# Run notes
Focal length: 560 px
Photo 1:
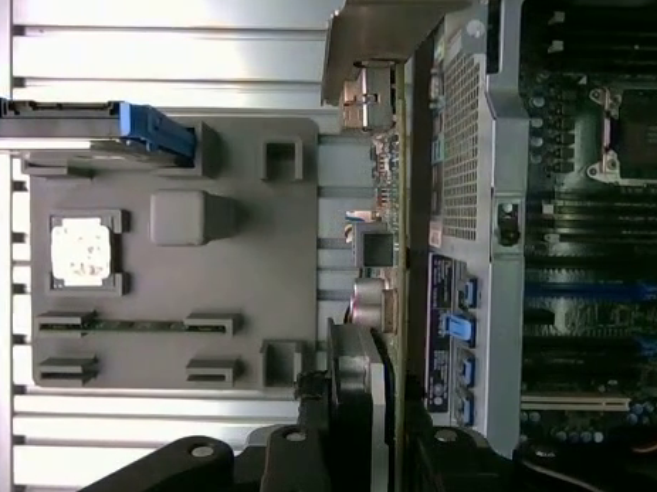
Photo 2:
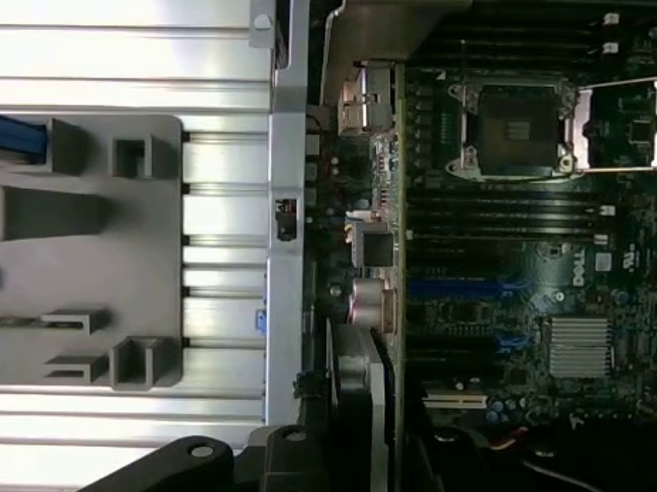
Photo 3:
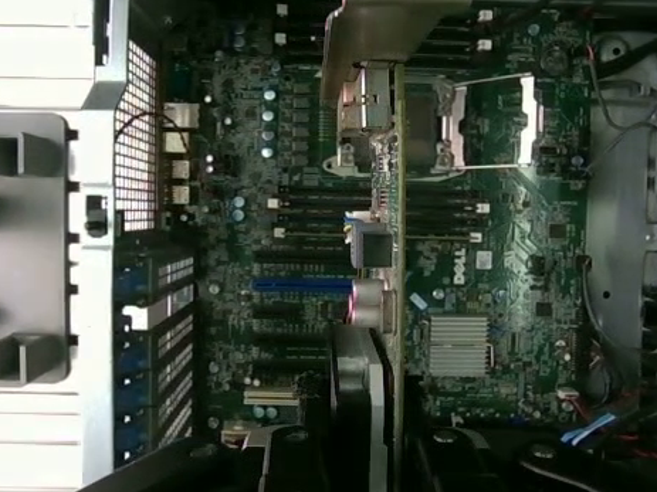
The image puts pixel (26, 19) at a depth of 419 mm.
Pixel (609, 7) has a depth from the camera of 399 mm.
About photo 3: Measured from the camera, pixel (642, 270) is 427 mm away.
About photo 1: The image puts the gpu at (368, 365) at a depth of 133 mm.
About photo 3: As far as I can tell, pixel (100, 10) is 271 mm from the camera.
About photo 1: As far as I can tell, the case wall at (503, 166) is 259 mm from the camera.
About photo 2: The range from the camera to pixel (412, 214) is 407 mm.
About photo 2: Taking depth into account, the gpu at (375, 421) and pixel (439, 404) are 301 mm apart.
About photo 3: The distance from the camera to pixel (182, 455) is 97 mm.
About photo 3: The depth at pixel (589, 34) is 404 mm.
